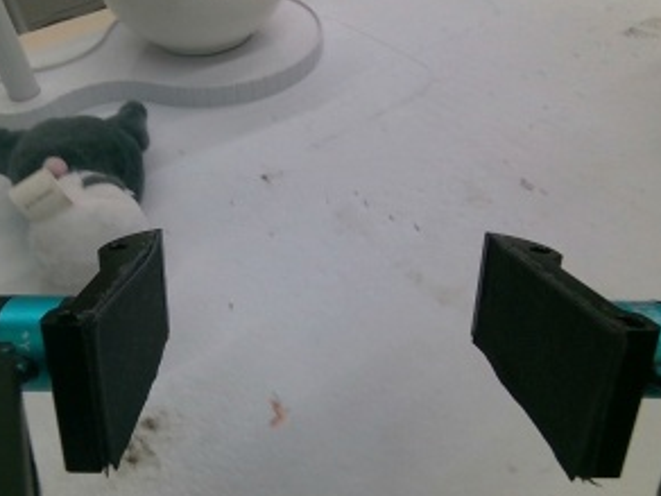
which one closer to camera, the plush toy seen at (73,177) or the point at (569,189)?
The plush toy seen at (73,177) is closest.

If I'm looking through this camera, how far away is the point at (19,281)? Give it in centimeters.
Its depth is about 22.1 centimeters.

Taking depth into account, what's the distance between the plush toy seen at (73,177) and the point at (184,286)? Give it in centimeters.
Close to 6.9 centimeters.

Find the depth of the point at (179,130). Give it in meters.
Roughly 0.304 meters.

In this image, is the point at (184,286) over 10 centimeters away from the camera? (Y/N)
Y

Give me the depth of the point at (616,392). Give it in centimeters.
The camera is 7.5 centimeters from the point at (616,392).

